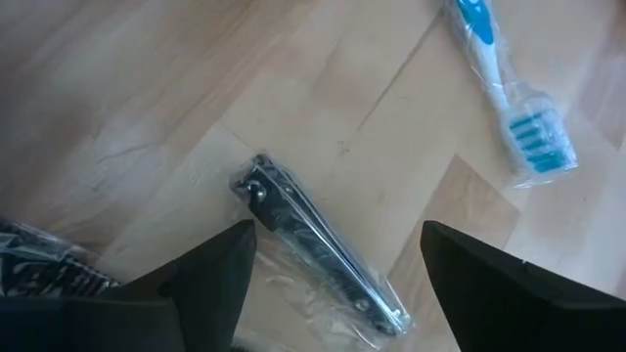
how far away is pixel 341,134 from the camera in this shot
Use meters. 0.125 meters.
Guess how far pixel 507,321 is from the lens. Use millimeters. 67 millimeters.
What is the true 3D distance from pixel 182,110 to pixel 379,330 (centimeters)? 11.0 centimeters.
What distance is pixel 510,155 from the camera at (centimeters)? 15.2 centimeters.
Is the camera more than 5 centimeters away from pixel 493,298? Yes.
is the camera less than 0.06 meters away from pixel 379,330 No.
